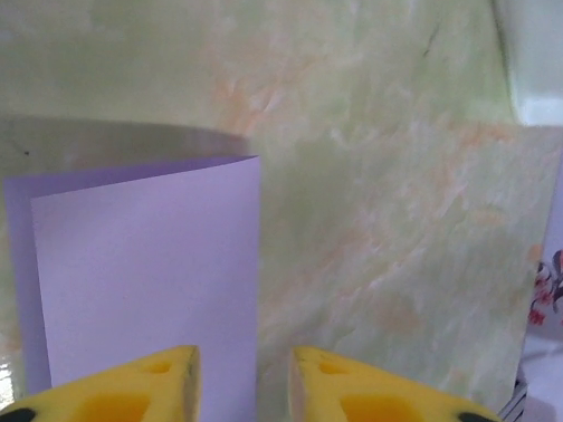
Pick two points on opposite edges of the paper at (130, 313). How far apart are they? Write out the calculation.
True span ≈ 9.4 cm
Endpoints: (19, 313), (256, 313)
Span in the image = 256 - 19 = 237 px
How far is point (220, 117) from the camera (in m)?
0.18
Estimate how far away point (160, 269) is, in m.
0.15
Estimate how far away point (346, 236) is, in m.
0.25
